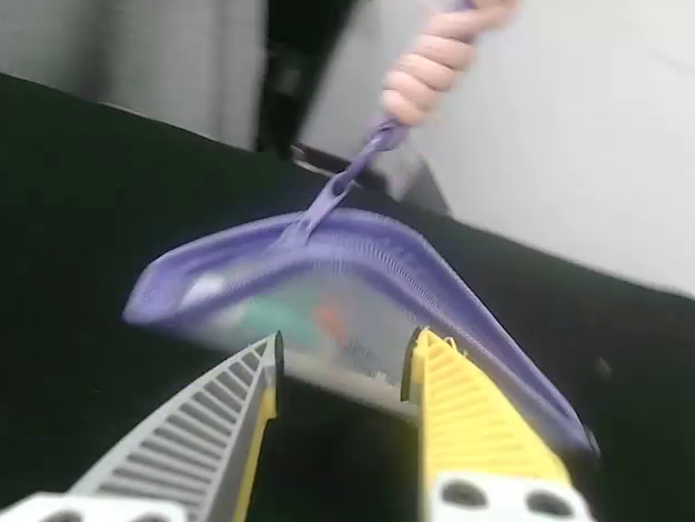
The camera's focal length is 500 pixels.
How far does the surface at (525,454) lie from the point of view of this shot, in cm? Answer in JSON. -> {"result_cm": 8.7}
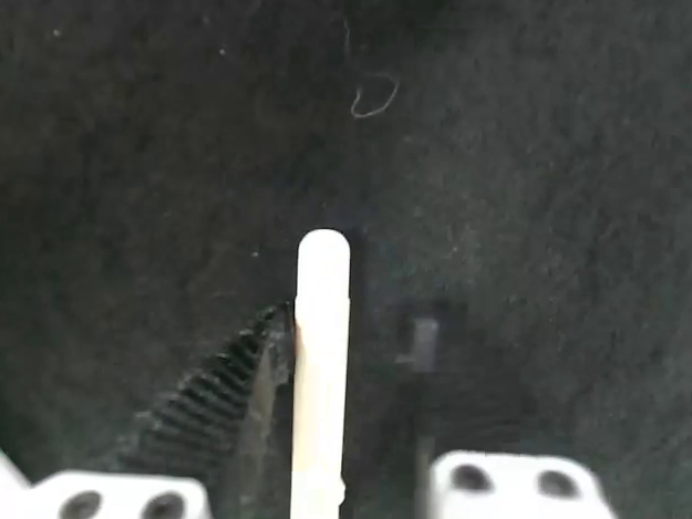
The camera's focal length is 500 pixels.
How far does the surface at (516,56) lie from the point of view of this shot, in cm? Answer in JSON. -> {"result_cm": 11.7}
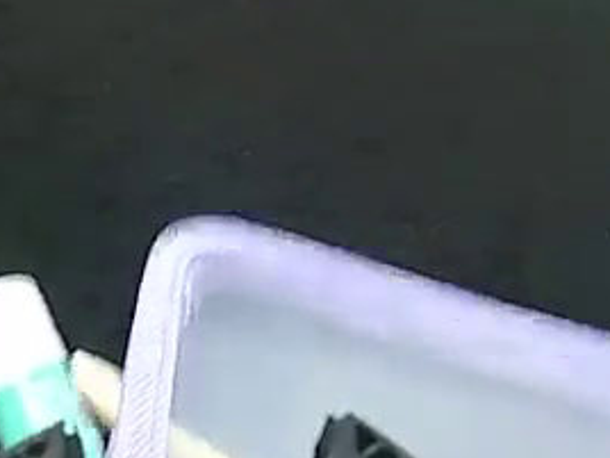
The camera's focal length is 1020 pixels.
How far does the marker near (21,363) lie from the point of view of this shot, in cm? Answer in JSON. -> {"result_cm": 22.4}
